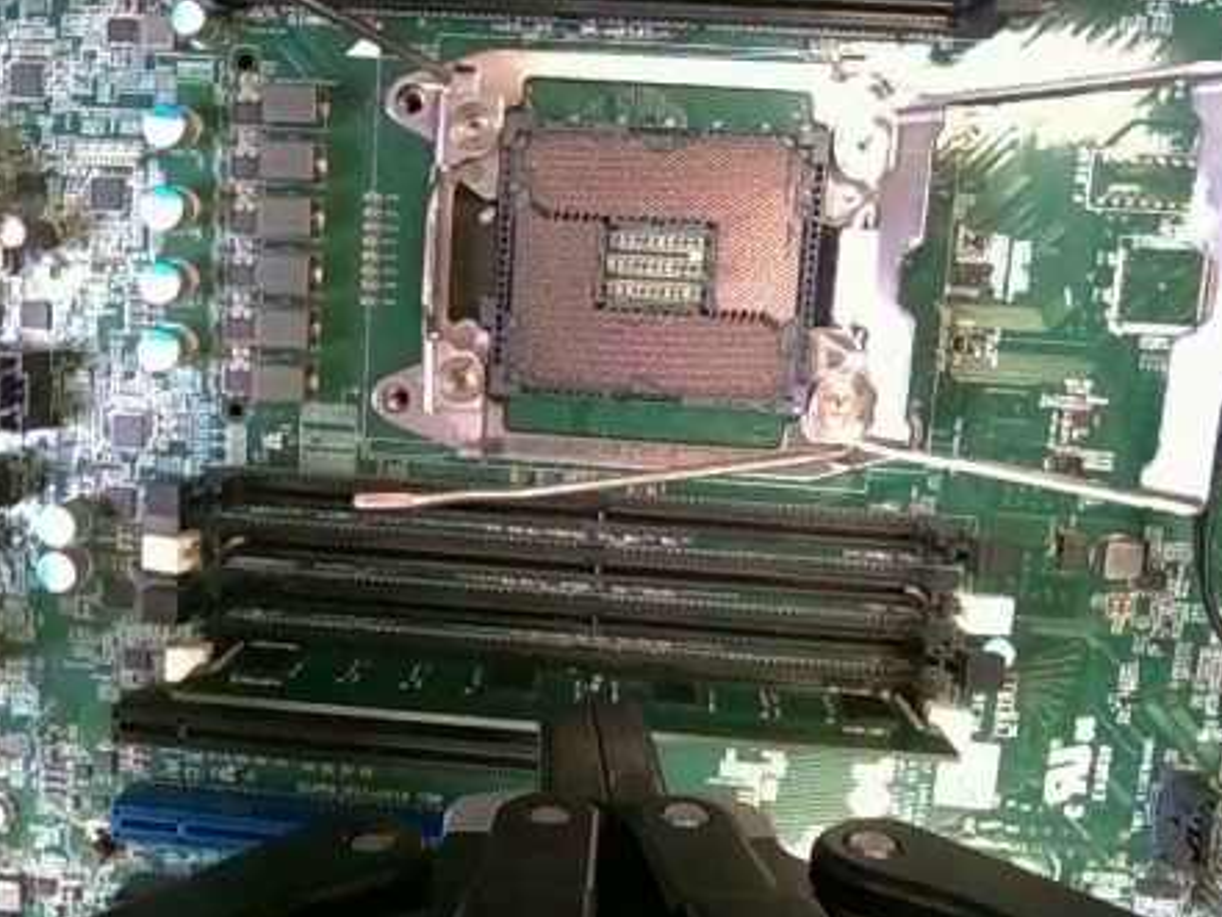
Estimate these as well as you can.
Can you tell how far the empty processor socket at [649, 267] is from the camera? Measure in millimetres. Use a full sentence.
The empty processor socket at [649, 267] appears at a camera distance of 203 millimetres.
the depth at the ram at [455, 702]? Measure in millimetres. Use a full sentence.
The ram at [455, 702] sits 191 millimetres from the camera.
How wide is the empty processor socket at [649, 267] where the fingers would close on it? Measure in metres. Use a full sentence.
The empty processor socket at [649, 267] measures 0.059 metres across.
